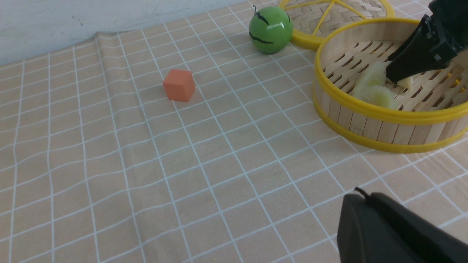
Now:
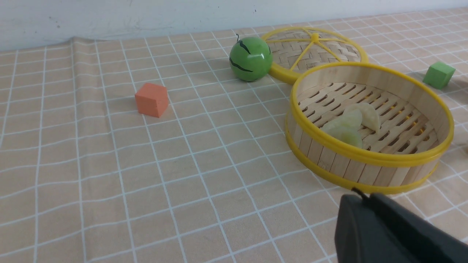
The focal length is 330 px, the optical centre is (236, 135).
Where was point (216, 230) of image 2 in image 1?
[255, 204]
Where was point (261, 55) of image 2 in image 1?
[281, 24]
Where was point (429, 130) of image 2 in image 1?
[465, 80]
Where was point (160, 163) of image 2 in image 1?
[195, 145]
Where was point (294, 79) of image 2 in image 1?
[317, 44]
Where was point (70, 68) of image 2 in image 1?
[98, 63]
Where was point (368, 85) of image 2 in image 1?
[396, 40]
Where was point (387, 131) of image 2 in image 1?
[420, 87]
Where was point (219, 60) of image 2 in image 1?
[239, 35]
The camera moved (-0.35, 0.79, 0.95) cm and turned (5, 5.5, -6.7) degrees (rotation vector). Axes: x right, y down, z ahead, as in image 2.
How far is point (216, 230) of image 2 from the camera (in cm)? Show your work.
In image 1: (255, 204)
Lens distortion: small
With the camera's turn undone = (255, 204) rotated by (-5, -5.5, 6.7) degrees = (213, 235)
Shift in y = 235 - 230 = 5 px, too small to triangulate
Depth by eye ~ 37.5 cm
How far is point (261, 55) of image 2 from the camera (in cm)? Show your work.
In image 1: (281, 24)
Lens distortion: small
With the camera's turn undone = (281, 24) rotated by (-5, -5.5, 6.7) degrees = (259, 60)
Shift in y = 60 - 55 = 5 px, too small to triangulate
Depth by eye ~ 56.1 cm
